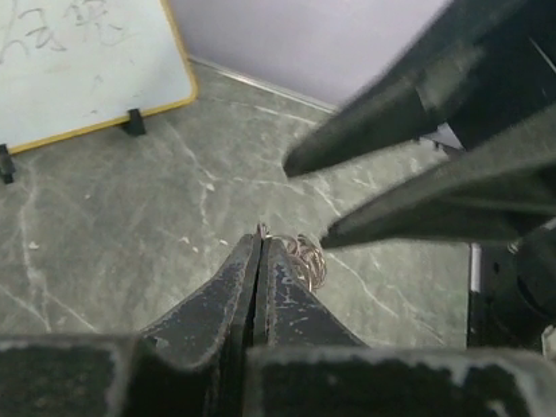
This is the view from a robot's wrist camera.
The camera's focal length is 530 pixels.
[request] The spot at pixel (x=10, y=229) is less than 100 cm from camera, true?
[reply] yes
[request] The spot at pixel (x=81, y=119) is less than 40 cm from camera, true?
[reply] no
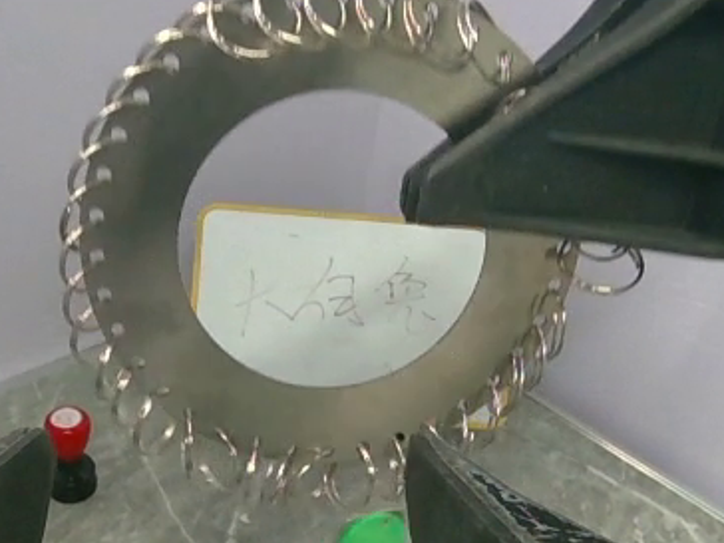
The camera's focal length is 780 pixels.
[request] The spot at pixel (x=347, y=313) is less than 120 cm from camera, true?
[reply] yes
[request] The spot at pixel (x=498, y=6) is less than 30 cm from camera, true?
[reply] no
